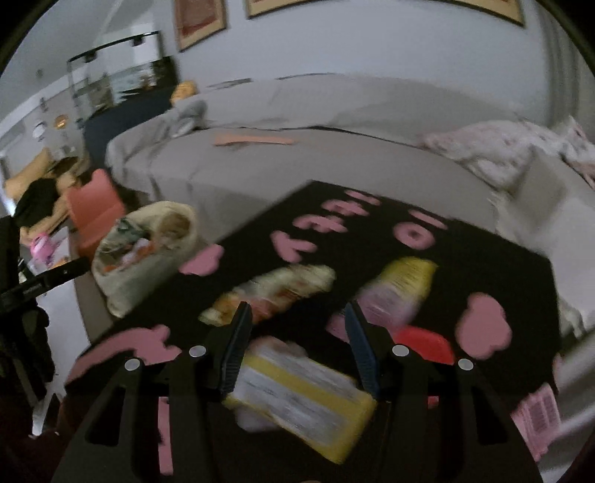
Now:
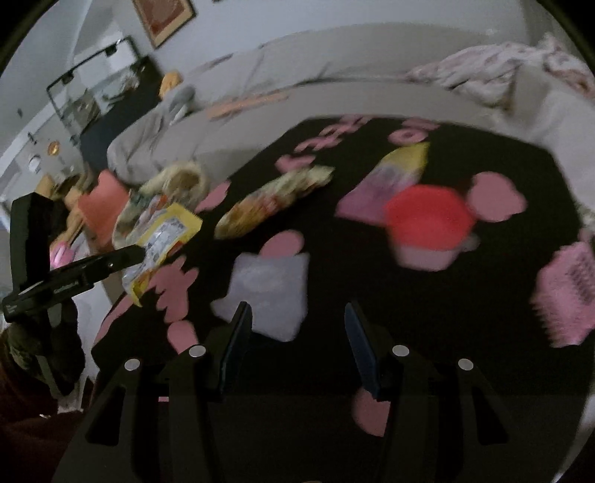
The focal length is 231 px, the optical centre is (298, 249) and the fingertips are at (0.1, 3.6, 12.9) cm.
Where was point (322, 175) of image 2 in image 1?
[320, 280]
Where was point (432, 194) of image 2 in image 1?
[425, 340]
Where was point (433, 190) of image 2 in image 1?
[427, 335]
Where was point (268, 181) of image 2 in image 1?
[263, 272]
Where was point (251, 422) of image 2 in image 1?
out of view
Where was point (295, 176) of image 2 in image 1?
[292, 275]
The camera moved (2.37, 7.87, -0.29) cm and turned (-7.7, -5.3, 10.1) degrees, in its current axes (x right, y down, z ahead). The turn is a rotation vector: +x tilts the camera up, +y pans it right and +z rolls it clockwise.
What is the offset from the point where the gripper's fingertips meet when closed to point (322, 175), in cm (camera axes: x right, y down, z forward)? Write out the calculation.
In image 1: (320, 280)
Lens distortion: small
Without the rotation = (320, 280) rotated by (7.7, 5.3, -10.1) degrees = (344, 243)
Disparity in y = 243 − 175 = 68 px
Pixels from centre = 243 − 249 = -6 px
Depth = (focal length × move down − pixels from centre × move ahead) / disparity = (231 × 7.87 − (-6) × (-0.29)) / 68 = (1817.97 − 1.74) / 68 = 1816.23 / 68 = 26.7 cm
Right of the camera ≈ 3.0 cm
Down from the camera ≈ -9.0 cm
Offset = (right, down, depth) − fingertips = (3.0, -9.0, 26.7) − (0.1, 3.6, 12.9) = (2.9, -12.6, 13.8) cm
Would the fingertips close on that exact spot? no
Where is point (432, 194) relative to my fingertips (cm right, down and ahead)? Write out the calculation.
In image 1: (425, 340)
Lens distortion: too large to triangulate
Depth ≈ 16.4 cm
Right of the camera ≈ 11.1 cm
Down from the camera ≈ -4.6 cm
Offset = (right, down, depth) − fingertips = (11.1, -4.6, 16.4) − (0.1, 3.6, 12.9) = (11.0, -8.2, 3.5) cm
Would the fingertips close on that exact spot? no
